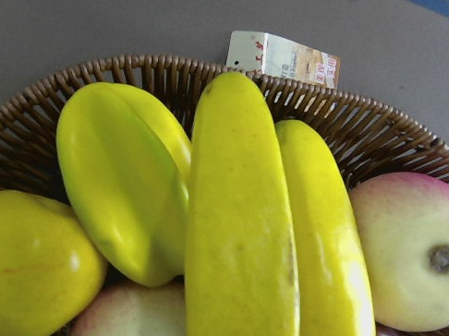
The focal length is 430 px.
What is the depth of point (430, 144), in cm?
23.8
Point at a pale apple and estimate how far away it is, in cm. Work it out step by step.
Location: (425, 235)
Endpoints: (412, 173), (444, 326)
Size in pixels = sqrt((444 - 412)^2 + (326 - 173)^2) = 156 px
True size: about 7.5 cm
Distance = focal length * true size / size in pixels = 430 * 7.5 / 156 = 20.7 cm
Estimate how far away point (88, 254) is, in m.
0.188
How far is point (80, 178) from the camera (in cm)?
18.5
